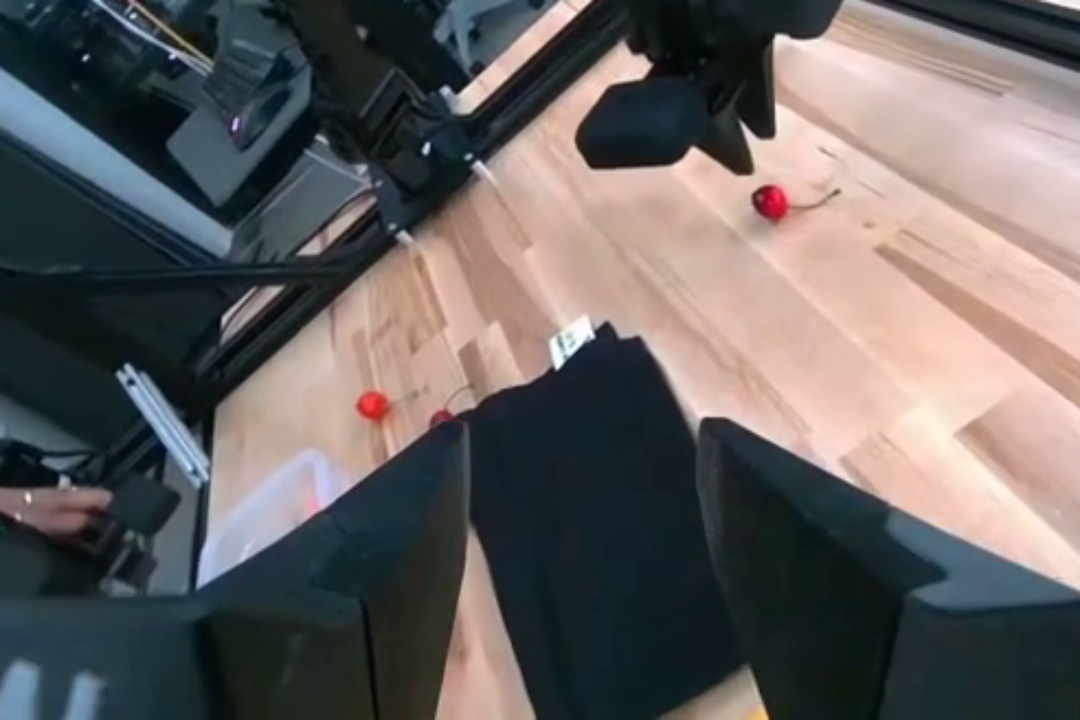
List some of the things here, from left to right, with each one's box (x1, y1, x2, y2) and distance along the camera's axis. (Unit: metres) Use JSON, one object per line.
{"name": "clear plastic container", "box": [198, 450, 349, 584], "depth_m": 0.493}
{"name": "red cherry", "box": [356, 391, 391, 421], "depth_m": 0.605}
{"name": "black cloth", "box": [465, 327, 744, 720], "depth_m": 0.410}
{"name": "red cherry", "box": [751, 184, 790, 222], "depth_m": 0.453}

